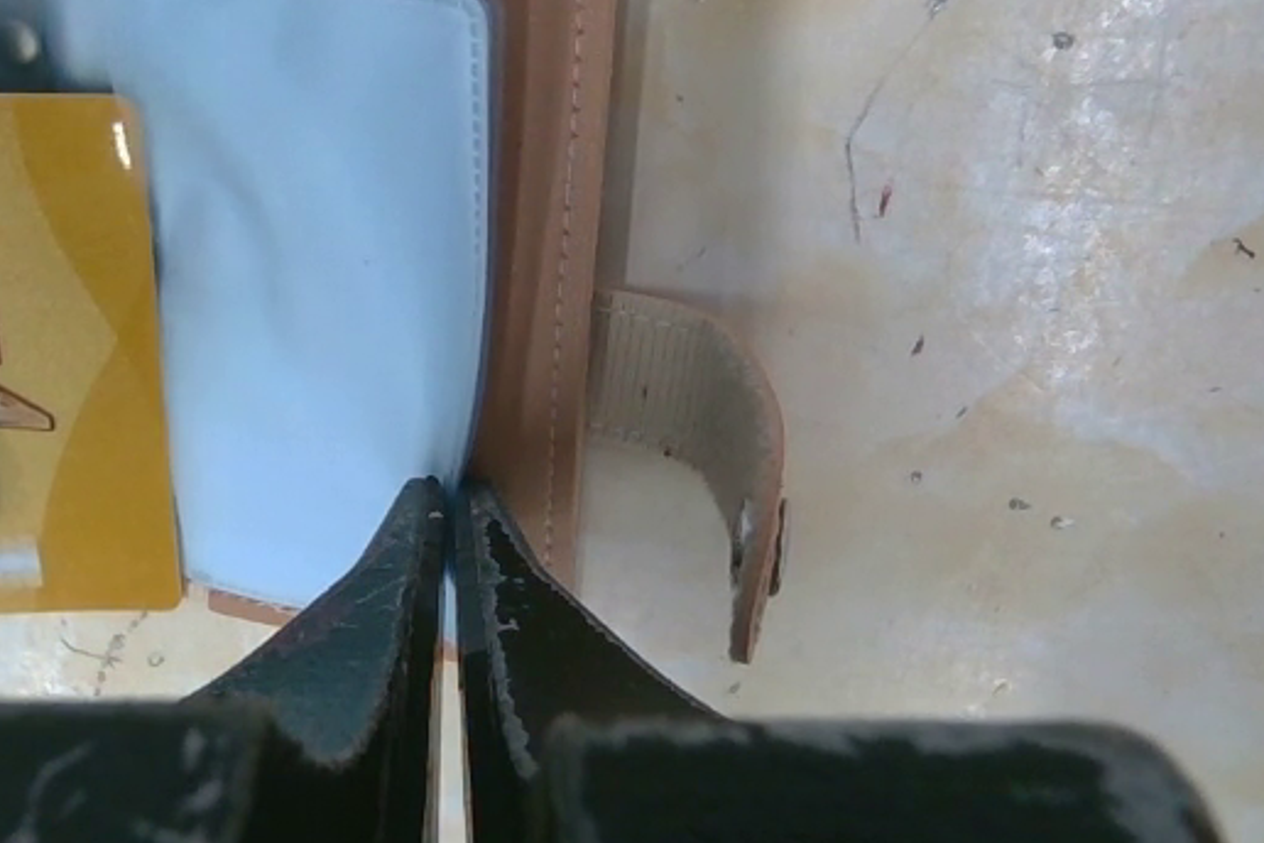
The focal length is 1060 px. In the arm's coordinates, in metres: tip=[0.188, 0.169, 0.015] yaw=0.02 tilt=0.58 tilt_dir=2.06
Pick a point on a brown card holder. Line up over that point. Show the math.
Brown card holder: pixel (616, 366)
Going straight down, the gripper lands at: (465, 480)
Gap right in the image: about 0.020 m
Gap up in the image: about 0.021 m
Image right, in the arm's axes = (cos(yaw), sin(yaw)) = (cos(0.02), sin(0.02)) = (1.000, 0.020)
Image up, in the arm's axes = (-sin(yaw), cos(yaw)) = (-0.020, 1.000)
Move = gap right * image right + gap up * image up = 0.020 * (1.000, 0.020) + 0.021 * (-0.020, 1.000) = (0.020, 0.021) m
Goal = tip + move = (0.188, 0.169) + (0.020, 0.021) = (0.208, 0.190) m
Length of the move = sqrt(0.020^2 + 0.021^2) = 0.029 m
Lined up before the move (within 0.02 m)? 0.029 >= 0.02, so no
